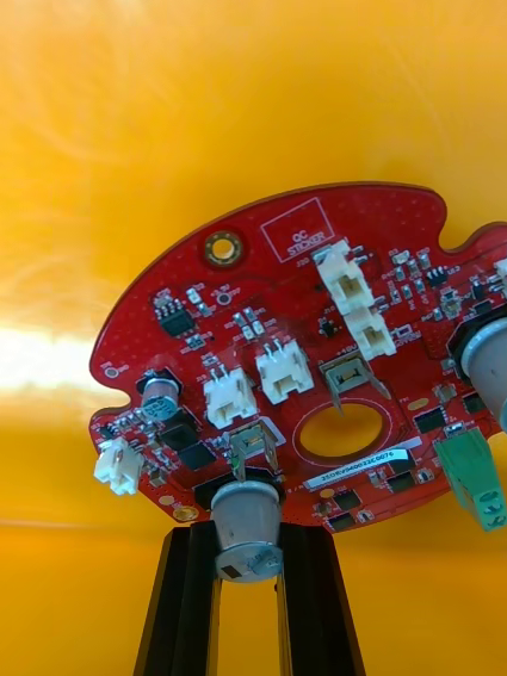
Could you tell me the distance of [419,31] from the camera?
8.2 centimetres

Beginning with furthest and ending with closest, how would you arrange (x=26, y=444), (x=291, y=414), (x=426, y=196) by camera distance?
(x=26, y=444) > (x=291, y=414) > (x=426, y=196)

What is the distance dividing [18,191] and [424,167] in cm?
8.3

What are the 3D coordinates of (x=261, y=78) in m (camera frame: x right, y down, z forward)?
(0.002, -0.048, 0.085)

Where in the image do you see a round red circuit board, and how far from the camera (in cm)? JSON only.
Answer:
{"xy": [322, 355], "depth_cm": 9.9}

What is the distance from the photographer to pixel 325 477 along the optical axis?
0.396ft

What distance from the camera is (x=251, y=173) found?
0.094 m

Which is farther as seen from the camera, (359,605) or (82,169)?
(359,605)

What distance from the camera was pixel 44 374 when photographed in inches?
4.64

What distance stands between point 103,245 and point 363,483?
0.087 meters

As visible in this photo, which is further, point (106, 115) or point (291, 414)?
point (291, 414)

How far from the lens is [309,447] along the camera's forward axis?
0.115 metres

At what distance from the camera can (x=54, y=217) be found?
0.097 metres

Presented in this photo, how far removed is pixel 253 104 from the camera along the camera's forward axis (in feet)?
0.287

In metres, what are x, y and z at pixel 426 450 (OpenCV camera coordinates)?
(0.043, 0.028, 0.117)

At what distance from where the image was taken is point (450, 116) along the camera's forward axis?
0.090 meters

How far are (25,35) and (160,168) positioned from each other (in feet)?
0.104

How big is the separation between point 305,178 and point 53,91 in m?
0.051
